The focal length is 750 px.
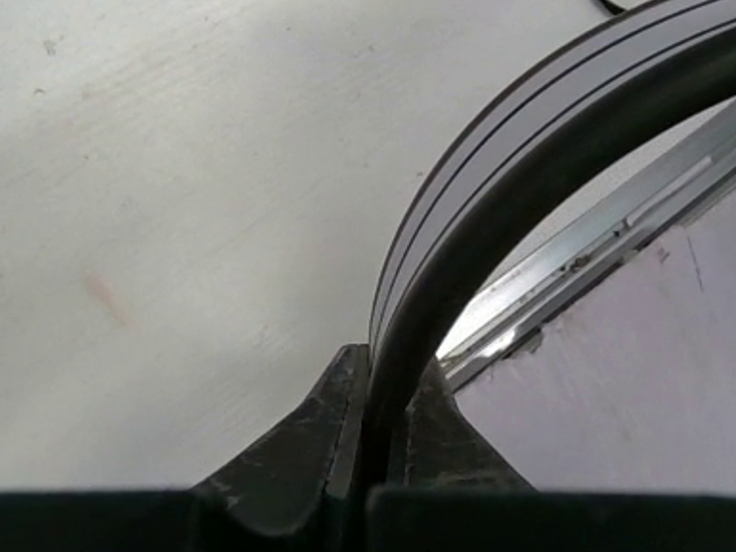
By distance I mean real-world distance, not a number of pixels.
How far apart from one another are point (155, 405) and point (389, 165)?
16.0 centimetres

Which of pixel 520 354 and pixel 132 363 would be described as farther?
pixel 520 354

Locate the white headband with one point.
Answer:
(587, 84)

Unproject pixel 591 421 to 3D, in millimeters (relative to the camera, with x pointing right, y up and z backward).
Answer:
(127, -82, -417)

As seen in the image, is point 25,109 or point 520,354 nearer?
point 25,109

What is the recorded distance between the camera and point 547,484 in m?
0.410

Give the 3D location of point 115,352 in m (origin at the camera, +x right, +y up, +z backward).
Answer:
(-0.112, -0.034, -0.342)

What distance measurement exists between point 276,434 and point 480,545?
0.228 ft

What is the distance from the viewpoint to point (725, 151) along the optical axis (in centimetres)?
44.2

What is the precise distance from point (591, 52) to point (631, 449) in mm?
363

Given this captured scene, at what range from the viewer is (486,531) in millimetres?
33

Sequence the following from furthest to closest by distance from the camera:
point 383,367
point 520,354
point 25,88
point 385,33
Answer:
1. point 520,354
2. point 385,33
3. point 25,88
4. point 383,367

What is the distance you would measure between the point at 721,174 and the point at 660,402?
0.469 ft

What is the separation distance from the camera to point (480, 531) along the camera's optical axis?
0.110ft

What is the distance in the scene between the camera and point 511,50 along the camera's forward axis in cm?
39.6

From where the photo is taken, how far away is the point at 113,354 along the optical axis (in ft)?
1.121

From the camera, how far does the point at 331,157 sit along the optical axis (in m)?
0.369

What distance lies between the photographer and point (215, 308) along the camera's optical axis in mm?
354
